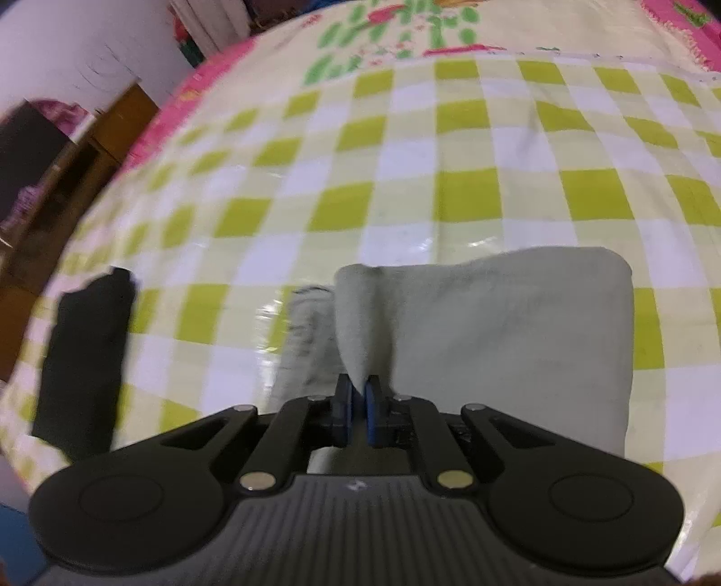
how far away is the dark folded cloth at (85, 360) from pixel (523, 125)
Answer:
21.4 in
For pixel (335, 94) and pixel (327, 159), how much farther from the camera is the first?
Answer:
2.5 in
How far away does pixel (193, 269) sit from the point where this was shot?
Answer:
12.3 in
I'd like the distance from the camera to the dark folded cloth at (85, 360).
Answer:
12.1 in
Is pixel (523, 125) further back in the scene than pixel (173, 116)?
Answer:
no
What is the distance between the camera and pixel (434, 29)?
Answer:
16.1 in
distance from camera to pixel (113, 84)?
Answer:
49.1 in
